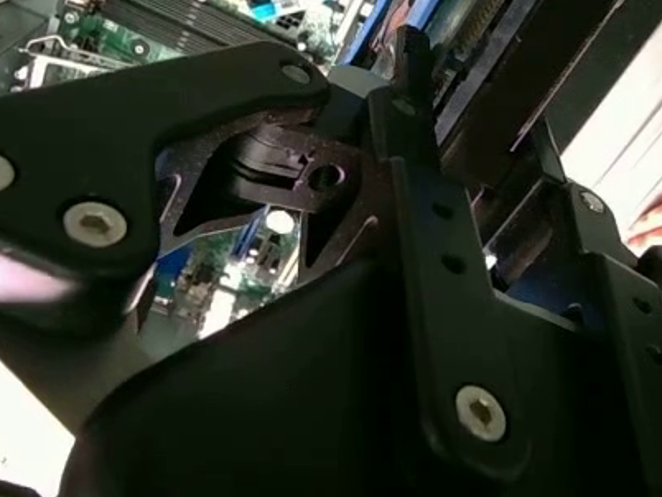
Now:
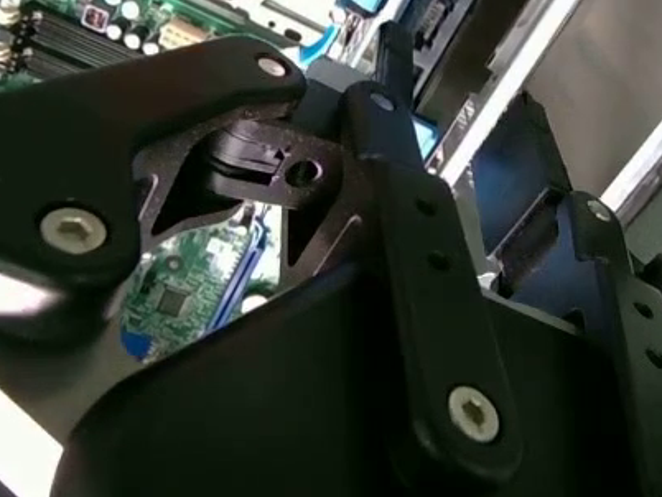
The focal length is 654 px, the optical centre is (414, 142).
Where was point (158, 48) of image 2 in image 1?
out of view
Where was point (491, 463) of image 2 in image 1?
on the gripper
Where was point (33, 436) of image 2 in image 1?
on the gripper
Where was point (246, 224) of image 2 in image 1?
hidden
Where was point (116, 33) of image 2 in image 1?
out of view
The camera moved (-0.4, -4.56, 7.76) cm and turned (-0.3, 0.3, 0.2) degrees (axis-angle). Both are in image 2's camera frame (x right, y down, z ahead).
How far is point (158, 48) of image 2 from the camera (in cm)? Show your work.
In image 1: out of view, so can't triangulate
Depth by eye: about 31.0 cm
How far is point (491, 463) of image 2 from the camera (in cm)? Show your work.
In image 1: it moves with the camera, so can't triangulate
Depth by eye: about 6.1 cm
